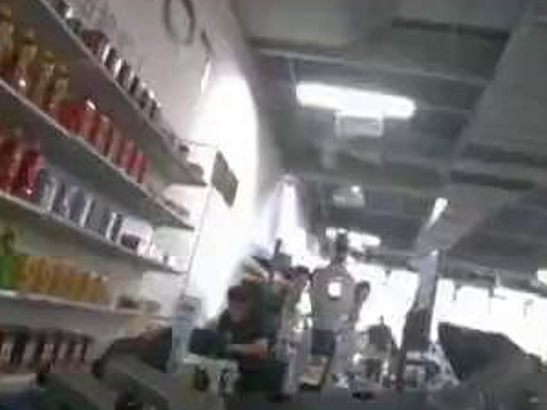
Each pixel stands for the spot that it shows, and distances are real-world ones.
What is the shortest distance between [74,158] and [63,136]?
1.082ft

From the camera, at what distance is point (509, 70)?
4.741m

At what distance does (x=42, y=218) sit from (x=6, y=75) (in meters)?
0.674

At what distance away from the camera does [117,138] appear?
9.376ft

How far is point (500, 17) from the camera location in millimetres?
4583

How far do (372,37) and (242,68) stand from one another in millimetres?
1327

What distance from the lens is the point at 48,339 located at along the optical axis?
108.15 inches

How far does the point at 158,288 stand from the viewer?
4.518 m

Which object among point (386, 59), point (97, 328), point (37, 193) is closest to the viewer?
point (37, 193)

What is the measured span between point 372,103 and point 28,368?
470.2 centimetres

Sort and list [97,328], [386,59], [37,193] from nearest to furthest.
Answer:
[37,193], [97,328], [386,59]

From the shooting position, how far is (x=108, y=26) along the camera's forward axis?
10.341ft

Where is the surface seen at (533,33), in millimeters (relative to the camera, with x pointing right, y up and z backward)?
(1813, 1191, -4163)

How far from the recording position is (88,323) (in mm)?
3336

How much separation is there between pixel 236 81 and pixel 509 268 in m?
4.678

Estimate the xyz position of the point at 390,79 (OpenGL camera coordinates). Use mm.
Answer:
(1252, 1336, -6431)

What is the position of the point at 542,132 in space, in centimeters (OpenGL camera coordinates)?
(256.7, 68.9, -571.5)

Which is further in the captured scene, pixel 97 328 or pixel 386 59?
pixel 386 59

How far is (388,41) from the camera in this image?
18.738ft

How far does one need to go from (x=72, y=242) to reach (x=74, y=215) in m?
0.301

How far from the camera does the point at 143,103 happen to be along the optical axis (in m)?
3.138

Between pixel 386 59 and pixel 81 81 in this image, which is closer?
pixel 81 81
